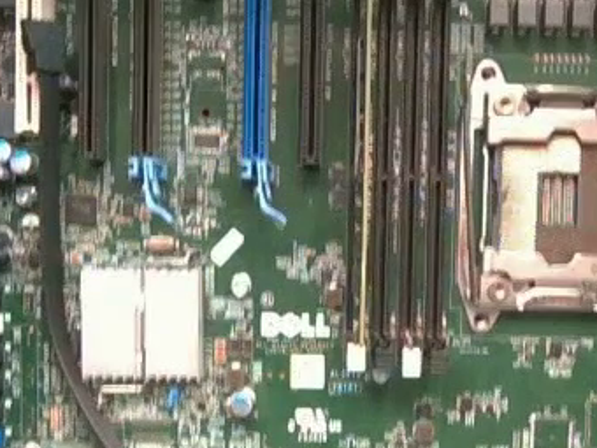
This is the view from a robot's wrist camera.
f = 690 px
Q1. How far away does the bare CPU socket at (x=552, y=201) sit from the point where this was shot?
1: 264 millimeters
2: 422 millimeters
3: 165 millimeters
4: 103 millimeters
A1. 1

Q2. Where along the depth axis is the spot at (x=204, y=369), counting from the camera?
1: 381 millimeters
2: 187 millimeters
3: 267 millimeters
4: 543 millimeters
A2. 3

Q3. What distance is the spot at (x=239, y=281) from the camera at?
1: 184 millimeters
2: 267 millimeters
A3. 2

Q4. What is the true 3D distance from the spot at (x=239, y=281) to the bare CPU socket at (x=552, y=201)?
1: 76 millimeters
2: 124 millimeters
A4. 2

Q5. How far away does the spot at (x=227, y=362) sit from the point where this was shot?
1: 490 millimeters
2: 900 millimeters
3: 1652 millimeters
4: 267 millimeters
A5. 4

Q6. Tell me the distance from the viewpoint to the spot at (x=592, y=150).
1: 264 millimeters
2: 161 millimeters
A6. 1

